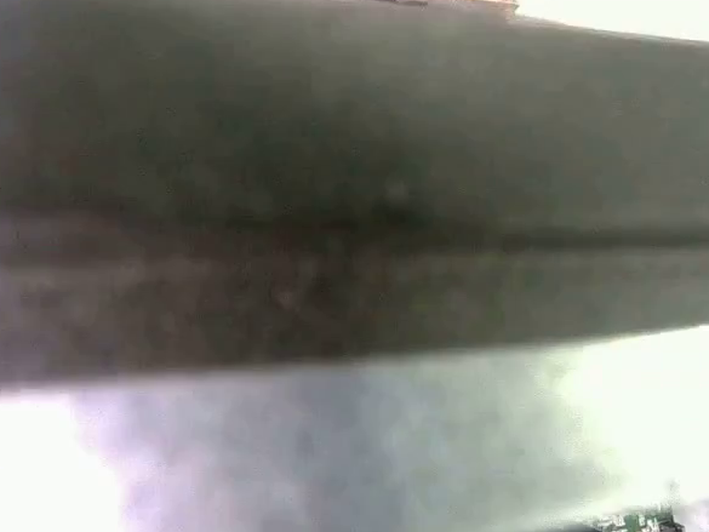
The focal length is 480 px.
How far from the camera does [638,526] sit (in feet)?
0.624

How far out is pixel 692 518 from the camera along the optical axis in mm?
214

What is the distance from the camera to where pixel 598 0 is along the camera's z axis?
251 millimetres

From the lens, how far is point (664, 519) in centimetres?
19.4

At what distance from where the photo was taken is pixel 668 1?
0.851ft
